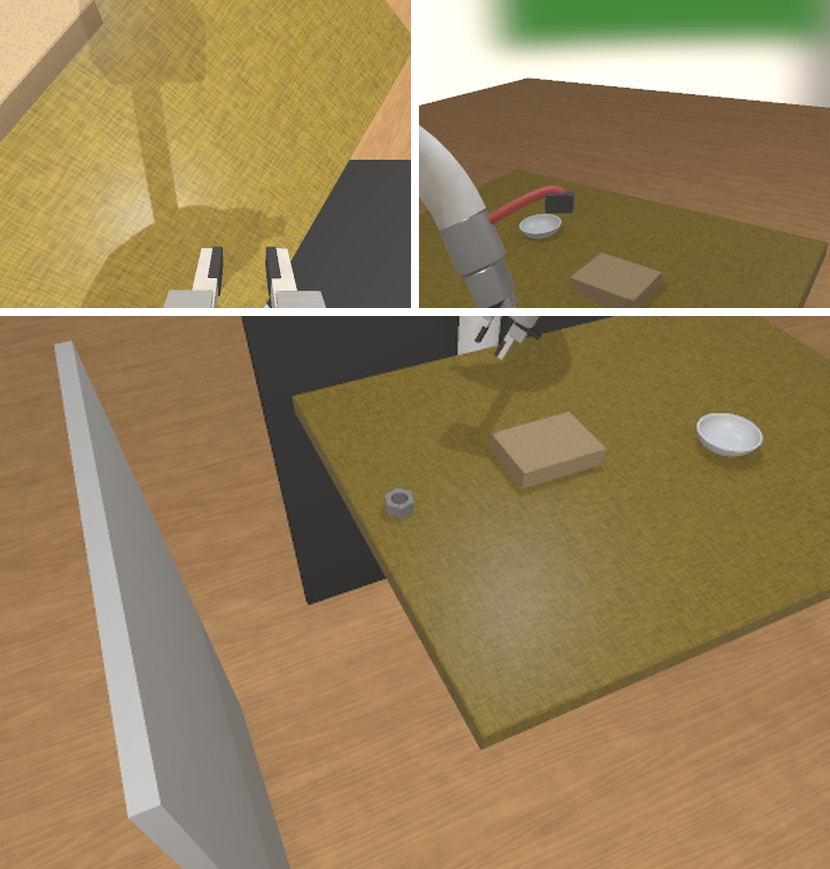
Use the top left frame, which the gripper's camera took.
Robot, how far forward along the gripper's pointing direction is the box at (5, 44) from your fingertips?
Along the gripper's pointing direction, the box at (5, 44) lies ahead of the fingertips by 1.9 cm.

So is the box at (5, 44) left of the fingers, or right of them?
Relative to the gripper, the box at (5, 44) is on the left.

